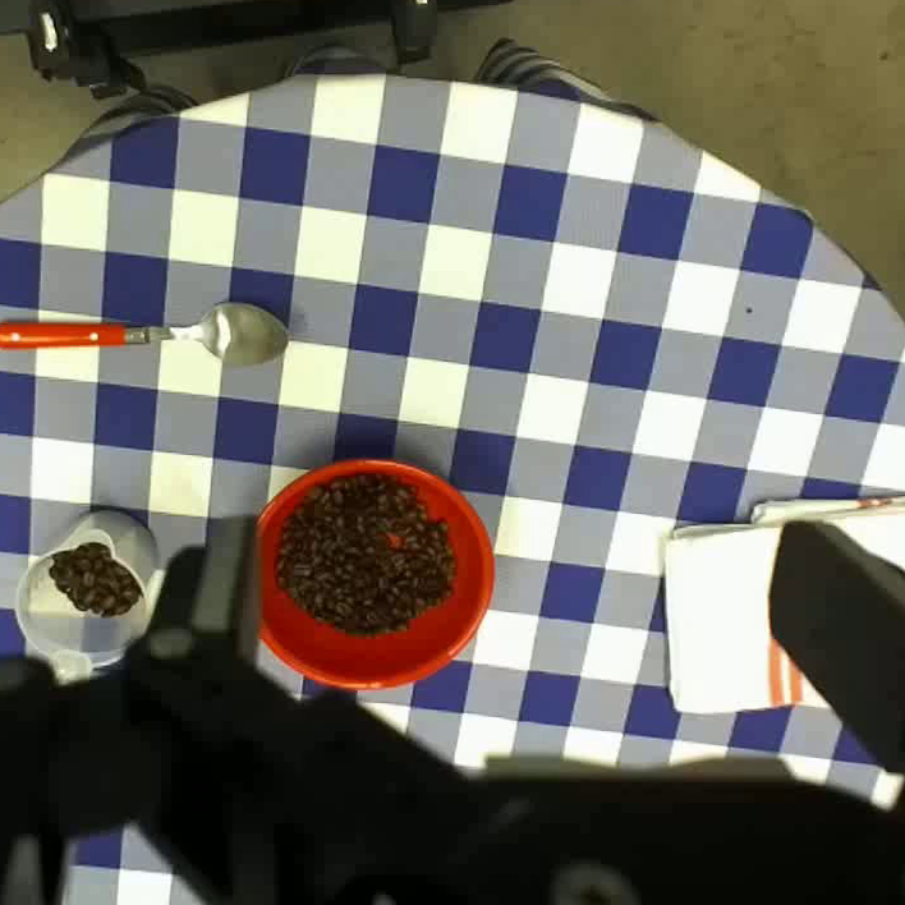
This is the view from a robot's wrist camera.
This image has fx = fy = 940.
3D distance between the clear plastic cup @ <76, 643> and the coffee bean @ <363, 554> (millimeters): 216
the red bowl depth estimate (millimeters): 635
